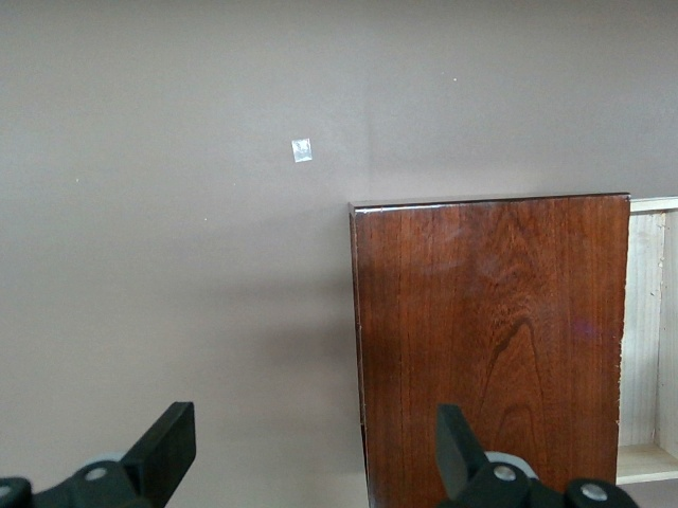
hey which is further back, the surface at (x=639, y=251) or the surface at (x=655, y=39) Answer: the surface at (x=655, y=39)
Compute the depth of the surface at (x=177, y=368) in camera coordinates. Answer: 60.7 centimetres
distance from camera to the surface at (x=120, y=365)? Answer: 60.4 centimetres
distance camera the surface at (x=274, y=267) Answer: 58.8 centimetres
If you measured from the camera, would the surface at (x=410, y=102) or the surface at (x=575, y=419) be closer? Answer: the surface at (x=575, y=419)
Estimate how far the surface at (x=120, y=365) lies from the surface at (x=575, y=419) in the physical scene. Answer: 59.6 centimetres
